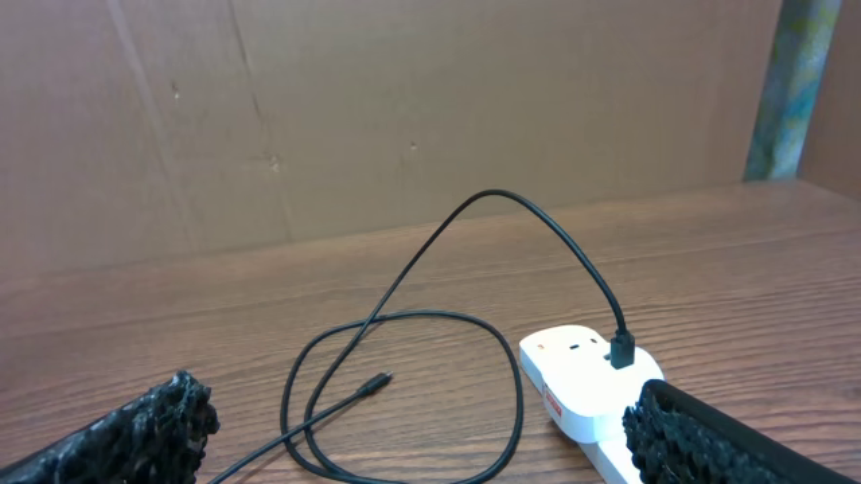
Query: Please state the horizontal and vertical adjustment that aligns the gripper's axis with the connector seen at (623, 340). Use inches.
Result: right by 4.5 / down by 3.5
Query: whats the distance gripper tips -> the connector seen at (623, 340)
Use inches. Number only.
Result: 7.9
